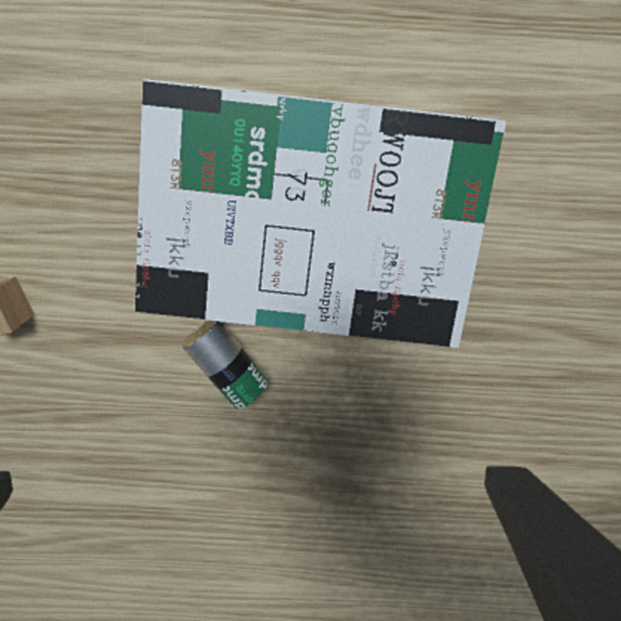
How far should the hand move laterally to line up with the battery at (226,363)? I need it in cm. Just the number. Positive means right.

-4.2

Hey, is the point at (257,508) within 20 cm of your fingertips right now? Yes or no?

no

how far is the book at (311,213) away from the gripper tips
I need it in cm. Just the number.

27.5

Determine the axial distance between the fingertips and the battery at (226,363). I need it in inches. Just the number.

10.6

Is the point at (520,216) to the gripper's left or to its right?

right

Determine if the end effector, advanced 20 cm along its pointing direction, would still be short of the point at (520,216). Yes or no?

yes

